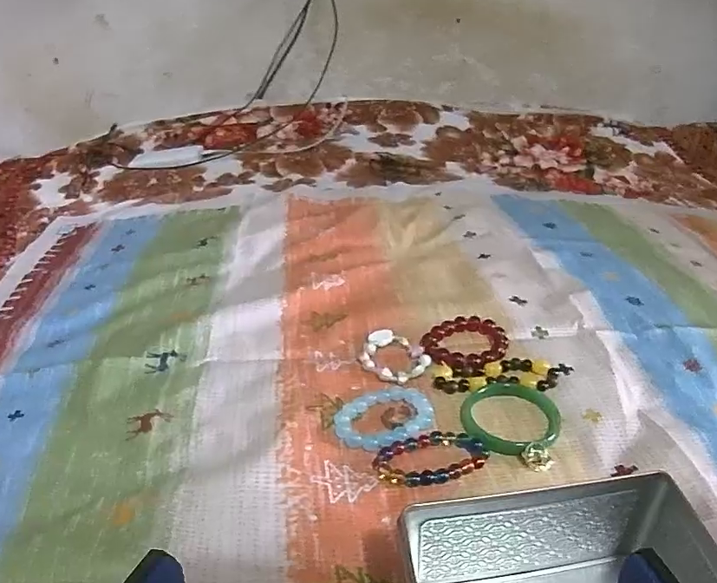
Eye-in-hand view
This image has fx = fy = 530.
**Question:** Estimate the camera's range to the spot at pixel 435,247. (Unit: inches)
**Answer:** Approx. 25.2 in

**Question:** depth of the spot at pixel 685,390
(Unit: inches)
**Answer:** Approx. 15.6 in

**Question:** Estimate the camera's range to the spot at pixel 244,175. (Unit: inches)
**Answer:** Approx. 36.1 in

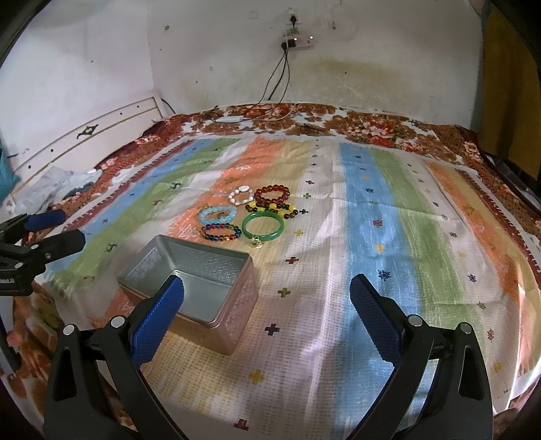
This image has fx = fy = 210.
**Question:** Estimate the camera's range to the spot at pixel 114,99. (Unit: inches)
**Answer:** Approx. 31.3 in

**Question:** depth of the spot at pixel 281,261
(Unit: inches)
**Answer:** Approx. 11.7 in

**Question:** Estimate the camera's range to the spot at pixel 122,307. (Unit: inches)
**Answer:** Approx. 8.7 in

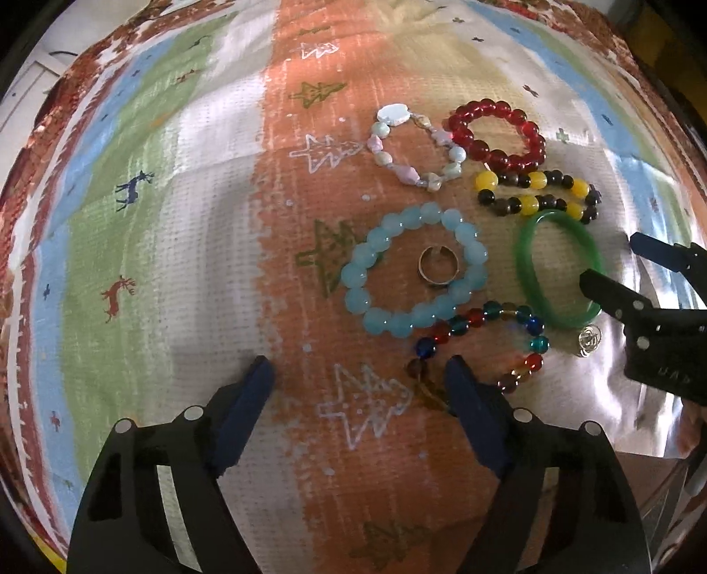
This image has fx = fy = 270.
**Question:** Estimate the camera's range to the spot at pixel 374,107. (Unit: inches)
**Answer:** Approx. 6.0 in

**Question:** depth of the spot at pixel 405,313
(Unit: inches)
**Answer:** Approx. 4.7 in

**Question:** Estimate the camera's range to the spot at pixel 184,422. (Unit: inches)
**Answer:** Approx. 2.5 in

